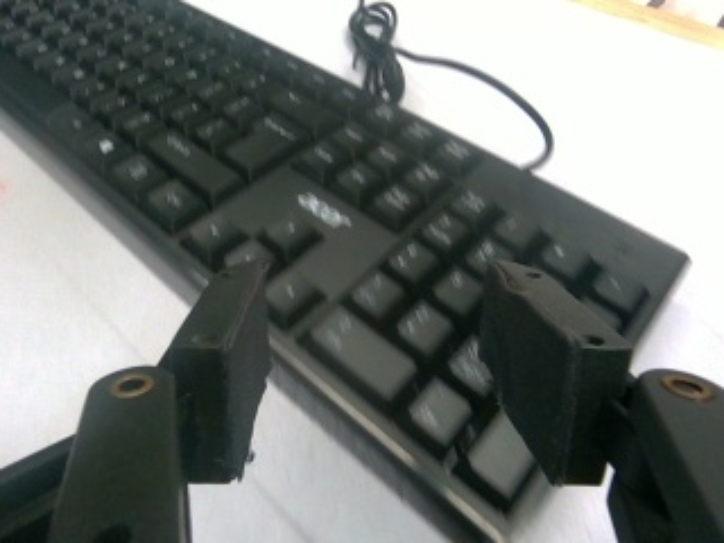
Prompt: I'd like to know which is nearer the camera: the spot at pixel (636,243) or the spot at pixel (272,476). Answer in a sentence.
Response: The closer one is the spot at pixel (272,476).

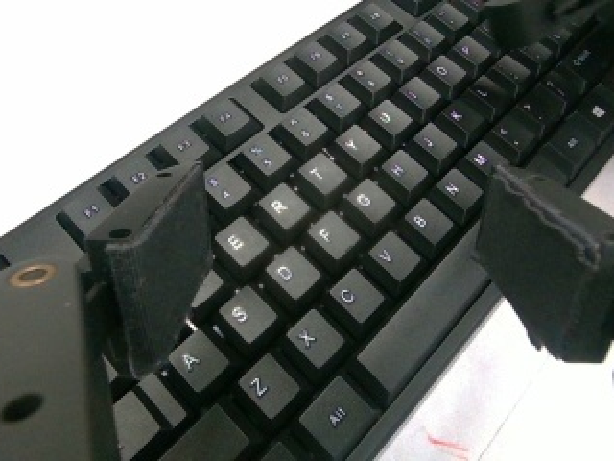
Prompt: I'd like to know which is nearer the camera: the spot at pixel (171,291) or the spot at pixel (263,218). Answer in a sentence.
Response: The closer one is the spot at pixel (171,291).

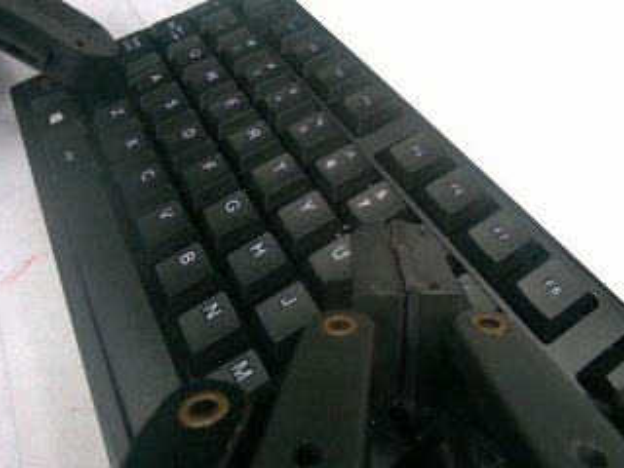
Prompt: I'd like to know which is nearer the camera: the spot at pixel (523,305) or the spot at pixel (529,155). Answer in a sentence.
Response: The closer one is the spot at pixel (523,305).

